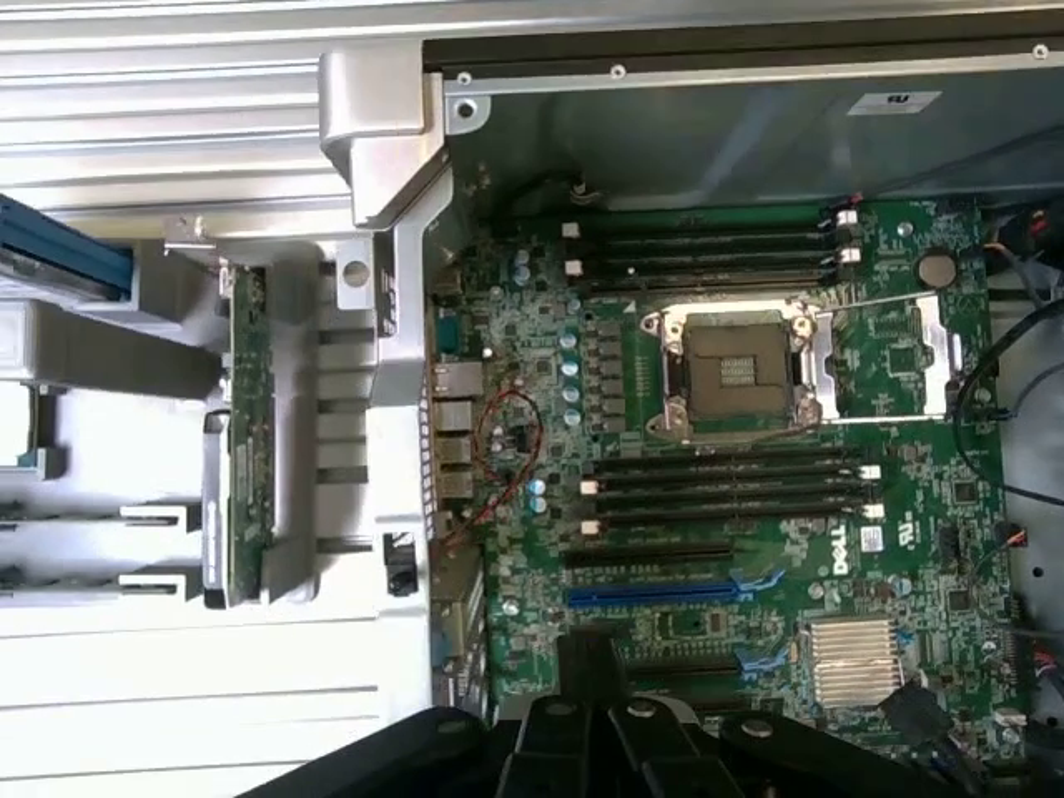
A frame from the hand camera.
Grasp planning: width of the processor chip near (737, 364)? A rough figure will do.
6 centimeters
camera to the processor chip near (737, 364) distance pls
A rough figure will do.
36 centimeters
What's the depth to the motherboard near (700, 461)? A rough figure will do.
36 centimeters
